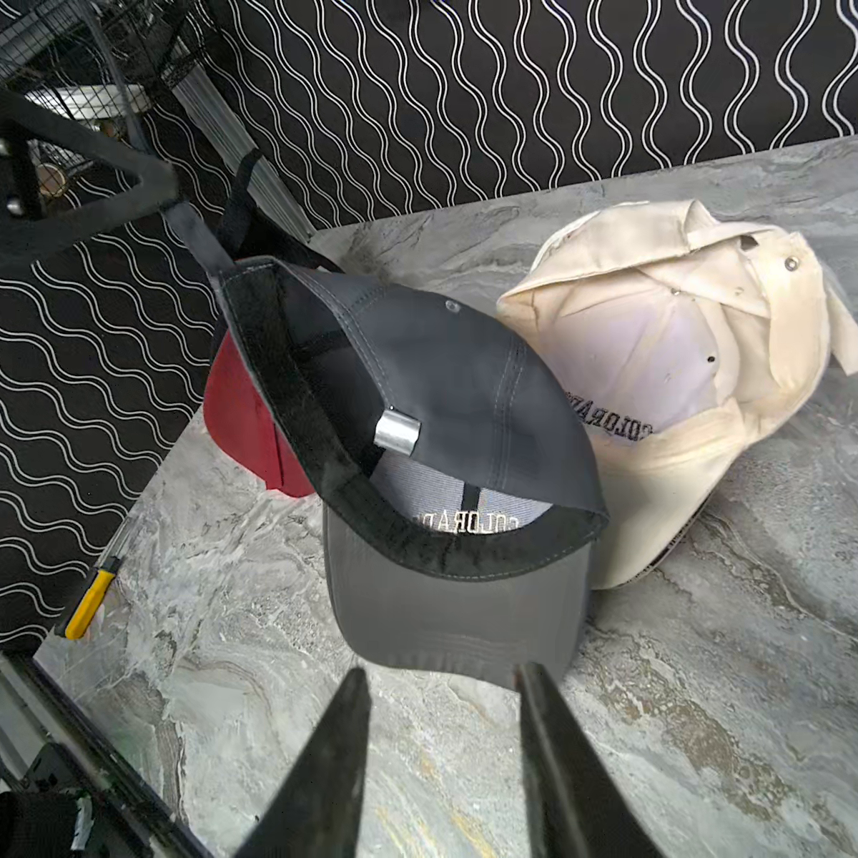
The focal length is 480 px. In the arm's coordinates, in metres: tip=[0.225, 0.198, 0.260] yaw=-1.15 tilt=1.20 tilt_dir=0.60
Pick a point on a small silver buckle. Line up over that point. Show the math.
Small silver buckle: at (398, 431)
Spot straight below the gripper: (635, 796)
Offset right in the picture ≈ -0.052 m
Offset up in the picture ≈ 0.118 m
Picture right, in the arm's axes = (cos(yaw), sin(yaw)) = (cos(-1.15), sin(-1.15)) = (0.408, -0.913)
Picture up, in the arm's axes = (-sin(yaw), cos(yaw)) = (0.913, 0.408)
Move = offset right × picture right + offset up × picture up = -0.052 × (0.408, -0.913) + 0.118 × (0.913, 0.408) = (0.087, 0.096) m
New position = tip + move = (0.225, 0.198) + (0.087, 0.096) = (0.312, 0.294) m
Length of the move = √(0.087² + 0.096²) = 0.130 m
Lined up to begin with (within 0.02 m)? 0.130 ≥ 0.02, so no
